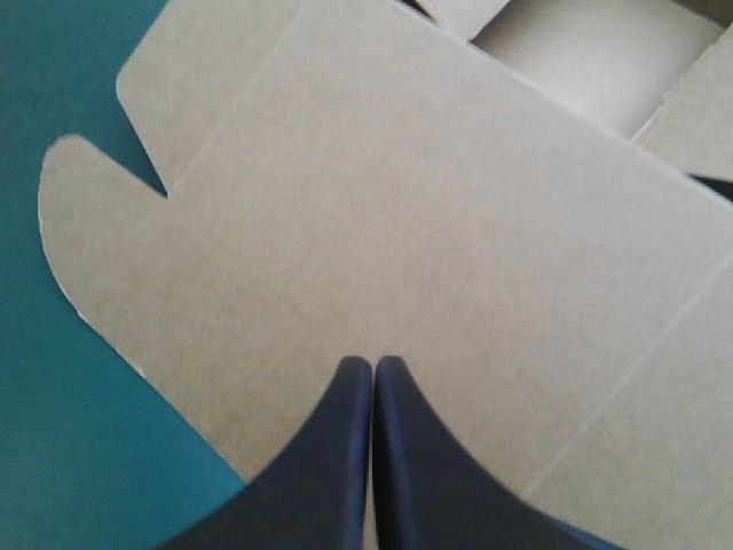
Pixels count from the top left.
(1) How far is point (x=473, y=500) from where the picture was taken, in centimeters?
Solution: 7.0 cm.
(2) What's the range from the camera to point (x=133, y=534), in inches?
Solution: I'd say 12.4 in.
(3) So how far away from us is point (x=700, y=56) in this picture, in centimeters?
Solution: Depth: 40.6 cm.
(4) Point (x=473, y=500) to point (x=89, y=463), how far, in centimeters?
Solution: It comes to 32.3 cm.
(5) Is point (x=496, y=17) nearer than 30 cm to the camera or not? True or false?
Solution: False
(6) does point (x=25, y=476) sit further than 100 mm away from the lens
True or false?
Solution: True
